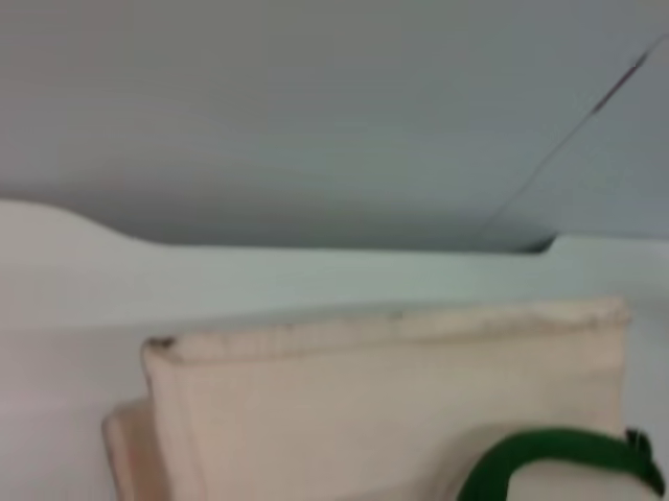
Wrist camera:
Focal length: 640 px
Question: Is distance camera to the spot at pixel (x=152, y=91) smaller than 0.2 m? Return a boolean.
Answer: False

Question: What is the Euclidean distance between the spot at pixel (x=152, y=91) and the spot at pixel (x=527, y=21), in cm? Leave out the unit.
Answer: 18.7

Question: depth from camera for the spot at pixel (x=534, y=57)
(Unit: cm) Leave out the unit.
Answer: 34.2

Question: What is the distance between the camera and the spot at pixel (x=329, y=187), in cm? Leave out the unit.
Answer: 39.8

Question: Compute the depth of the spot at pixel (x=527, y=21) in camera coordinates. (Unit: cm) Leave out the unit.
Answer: 32.0

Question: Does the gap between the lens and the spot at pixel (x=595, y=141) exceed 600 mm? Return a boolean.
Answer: False

